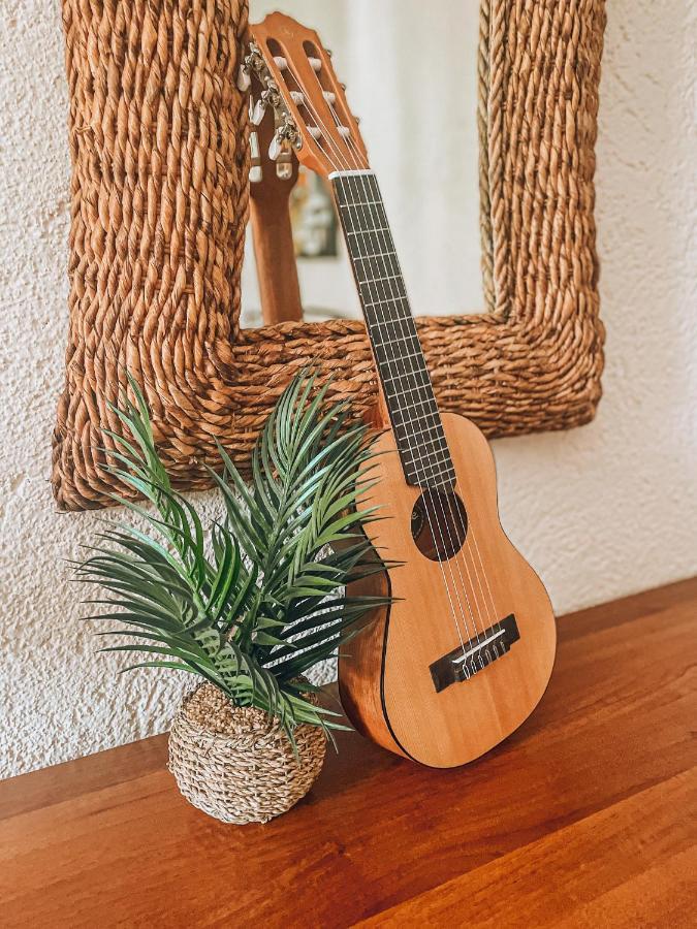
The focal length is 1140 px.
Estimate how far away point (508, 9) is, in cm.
113.6
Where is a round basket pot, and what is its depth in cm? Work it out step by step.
Pixel: (240, 758)
Edge pixels: (169, 733), (310, 785)
Span in the image = √((310 - 169)² + (785 - 733)²) = 150 px
Physical span ≈ 12.3 cm
Depth = focal length × physical span / span in the image = 1140 × 12.3 / 150 = 93.5 cm
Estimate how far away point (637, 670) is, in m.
1.206
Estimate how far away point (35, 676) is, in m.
1.056
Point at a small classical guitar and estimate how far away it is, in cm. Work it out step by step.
Pixel: (426, 483)
Edge pixels: (297, 24), (483, 751)
Span in the image = √((483 - 297)² + (751 - 24)²) = 750 px
Physical span ≈ 67.0 cm
Depth = focal length × physical span / span in the image = 1140 × 67.0 / 750 = 101.8 cm
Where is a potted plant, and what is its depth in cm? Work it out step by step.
Pixel: (244, 595)
Edge pixels: (228, 821), (303, 372)
Span in the image = √((303 - 228)² + (821 - 372)²) = 455 px
Physical span ≈ 37.3 cm
Depth = focal length × physical span / span in the image = 1140 × 37.3 / 455 = 93.5 cm
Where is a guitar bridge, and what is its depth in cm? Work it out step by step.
Pixel: (475, 653)
Edge pixels: (434, 682), (516, 626)
Span in the image = √((516 - 434)² + (682 - 626)²) = 99 px
Physical span ≈ 9.1 cm
Depth = focal length × physical span / span in the image = 1140 × 9.1 / 99 = 104.8 cm
